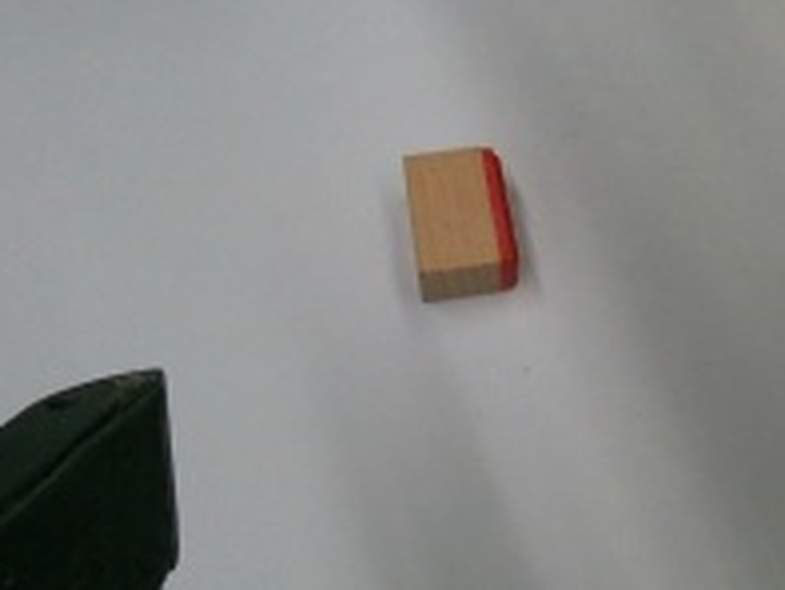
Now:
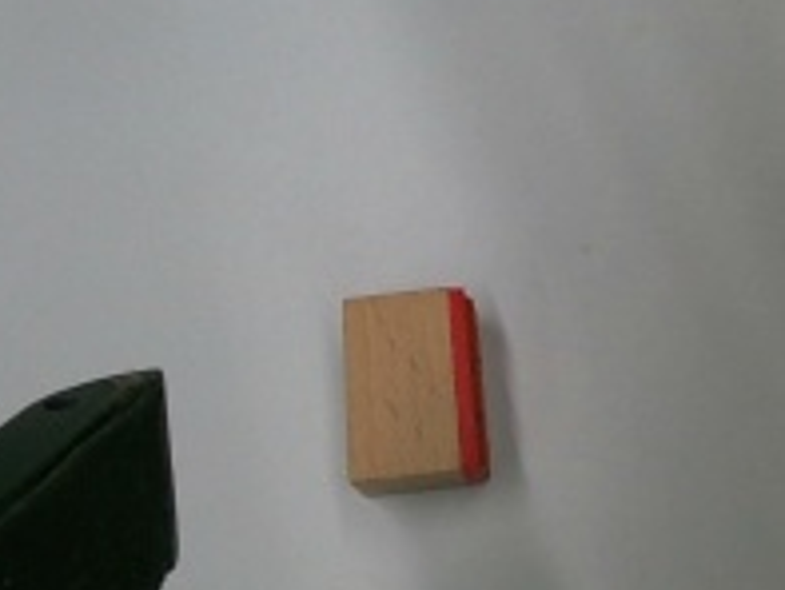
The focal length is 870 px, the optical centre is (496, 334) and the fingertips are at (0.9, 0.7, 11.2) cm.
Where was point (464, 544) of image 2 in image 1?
[500, 330]
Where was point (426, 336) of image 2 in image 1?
[467, 178]
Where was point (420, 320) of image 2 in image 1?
[461, 169]
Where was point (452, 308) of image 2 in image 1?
[484, 161]
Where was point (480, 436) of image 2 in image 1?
[512, 242]
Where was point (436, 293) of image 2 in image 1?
[472, 151]
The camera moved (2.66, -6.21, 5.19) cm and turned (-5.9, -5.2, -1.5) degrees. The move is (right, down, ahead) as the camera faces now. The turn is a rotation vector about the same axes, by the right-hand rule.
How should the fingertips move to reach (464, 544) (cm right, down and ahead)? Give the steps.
In image 1: (500, 330)
Lens distortion: small
With the camera's turn undone = (500, 330) rotated by (5.9, 5.2, 1.5) degrees = (581, 241)
Shift in y = 241 - 544 = -303 px
Pixels from centre = 241 - 334 = -93 px
Depth = (focal length * move down - pixels from centre * move ahead) / shift = (870 * (-6.21) - (-93) * 5.19) / (-303) = (-5402.7 - (-482.67)) / (-303) = -4920.03 / (-303) = 16.2 cm
Right of the camera = (x - centre x) * depth / focal length = (464 - 496) * 16.2 / 870 = -0.6 cm
Down from the camera = (y - centre y) * depth / focal length = (544 - 334) * 16.2 / 870 = 3.9 cm
From the fingertips = (right, down, depth) - fingertips = (-0.6, 3.9, 16.2) - (0.9, 0.7, 11.2) = (-1.5, 3.2, 5.0) cm
Between the fingers? no
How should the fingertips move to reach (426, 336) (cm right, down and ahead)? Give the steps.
In image 1: (467, 178)
Lens distortion: small
With the camera's turn undone = (467, 178) rotated by (5.9, 5.2, 1.5) degrees = (552, 83)
Shift in y = 83 - 336 = -253 px
Pixels from centre = 83 - 334 = -251 px
Depth = (focal length * move down - pixels from centre * move ahead) / shift = (870 * (-6.21) - (-251) * 5.19) / (-253) = (-5402.7 - (-1302.69)) / (-253) = -4100.01 / (-253) = 16.2 cm
Right of the camera = (x - centre x) * depth / focal length = (426 - 496) * 16.2 / 870 = -1.3 cm
Down from the camera = (y - centre y) * depth / focal length = (336 - 334) * 16.2 / 870 = 0.0 cm
From the fingertips = (right, down, depth) - fingertips = (-1.3, 0.0, 16.2) - (0.9, 0.7, 11.2) = (-2.2, -0.7, 5.0) cm
Between the fingers? no
